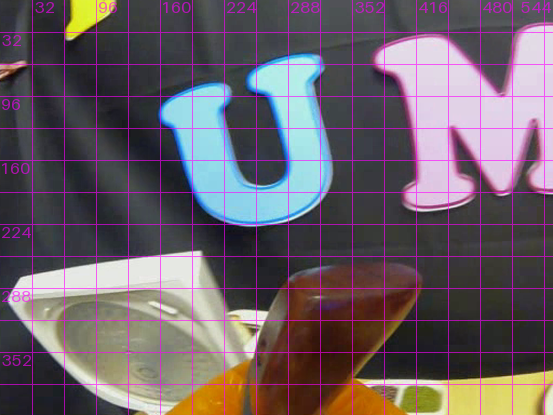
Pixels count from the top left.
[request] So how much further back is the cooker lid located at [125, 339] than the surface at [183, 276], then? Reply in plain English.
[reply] The cooker lid located at [125, 339] is farther from the camera than the surface at [183, 276] by 1.8in.
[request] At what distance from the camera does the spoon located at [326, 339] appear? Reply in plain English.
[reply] The z-distance from the camera to the spoon located at [326, 339] is 2.6in.
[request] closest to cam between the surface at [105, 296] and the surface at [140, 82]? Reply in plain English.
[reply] Looking at the surface at [105, 296] and the surface at [140, 82], what sits nearer the lens is the surface at [105, 296].
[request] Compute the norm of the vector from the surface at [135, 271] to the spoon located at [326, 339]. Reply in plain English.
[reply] A string stretched from the surface at [135, 271] to the spoon located at [326, 339] would measure 9.4in.
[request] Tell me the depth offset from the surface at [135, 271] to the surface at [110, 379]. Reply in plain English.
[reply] Compared with the surface at [135, 271], the surface at [110, 379] is farther from the lens by 2.7in.
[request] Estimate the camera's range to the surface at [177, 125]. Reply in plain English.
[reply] The estimated depth of the surface at [177, 125] from the camera is 24.3in.
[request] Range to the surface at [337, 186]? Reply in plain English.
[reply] The camera is separated from the surface at [337, 186] by 22.5in.
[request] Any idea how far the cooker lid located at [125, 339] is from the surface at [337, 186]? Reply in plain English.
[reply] The estimated distance from the surface at [337, 186] to the cooker lid located at [125, 339] is 16.4in.
